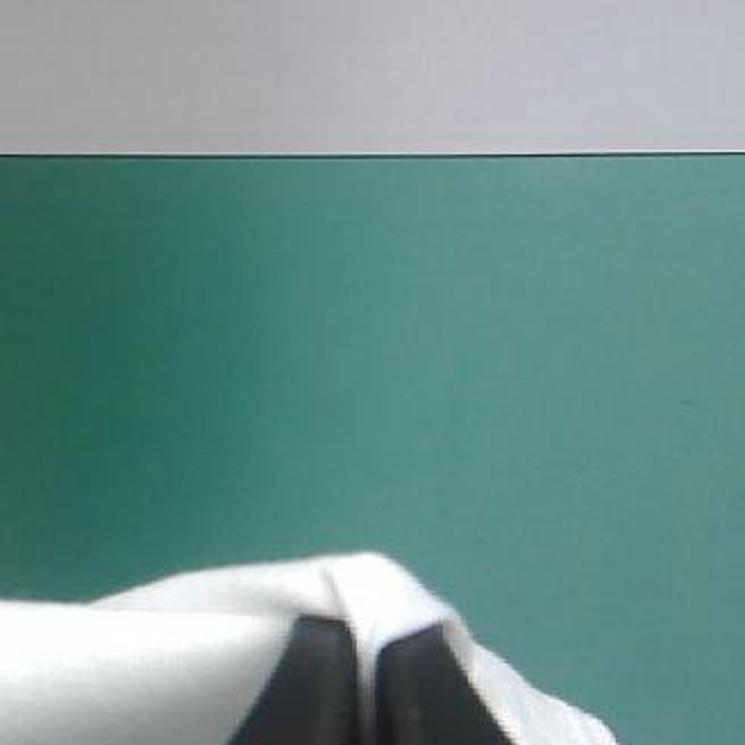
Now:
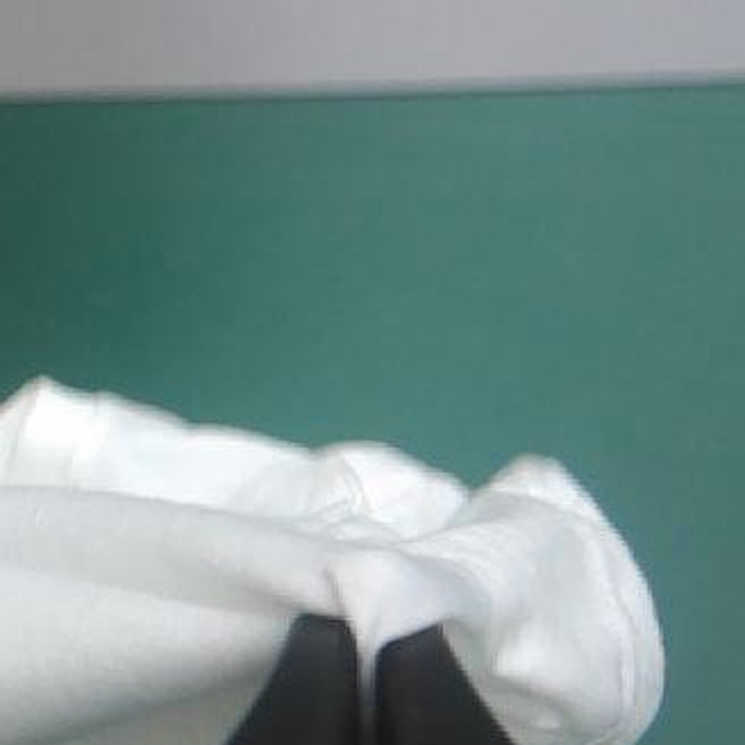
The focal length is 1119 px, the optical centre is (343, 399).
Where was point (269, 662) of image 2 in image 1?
moved
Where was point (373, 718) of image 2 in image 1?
on the gripper
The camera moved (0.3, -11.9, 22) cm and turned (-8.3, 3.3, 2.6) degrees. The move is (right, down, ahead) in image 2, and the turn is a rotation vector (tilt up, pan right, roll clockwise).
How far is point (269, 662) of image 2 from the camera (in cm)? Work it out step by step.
In image 1: it moved, so can't triangulate
Estimated depth ≈ 13.3 cm
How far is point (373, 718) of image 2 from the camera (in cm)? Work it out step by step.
In image 1: it moves with the camera, so can't triangulate
Estimated depth ≈ 10.7 cm
